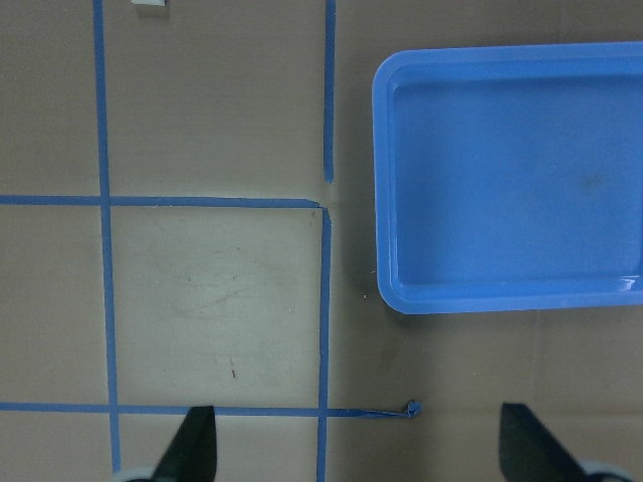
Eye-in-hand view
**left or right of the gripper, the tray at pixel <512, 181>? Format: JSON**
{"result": "right"}

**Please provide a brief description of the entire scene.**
The photo looks down on a flat, greyish-brown surface marked with a grid of blue tape. An empty, shallow blue tray with rounded corners lies at the right and extends beyond the edge of the frame. Two dark gripper fingers are visible at the bottom, and a small pale object is partly in view at the top left.

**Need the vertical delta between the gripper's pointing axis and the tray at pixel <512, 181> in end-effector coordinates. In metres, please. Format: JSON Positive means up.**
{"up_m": 0.085}

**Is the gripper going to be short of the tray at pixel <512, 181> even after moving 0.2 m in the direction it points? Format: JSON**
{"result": true}

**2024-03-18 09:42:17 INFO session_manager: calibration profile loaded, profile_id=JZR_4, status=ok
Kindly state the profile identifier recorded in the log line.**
The recorded profile identifier is JZR_4.

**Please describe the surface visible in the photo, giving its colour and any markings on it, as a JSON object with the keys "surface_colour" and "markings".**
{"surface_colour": "greyish brown", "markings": "straight lines of blue tape forming a grid"}

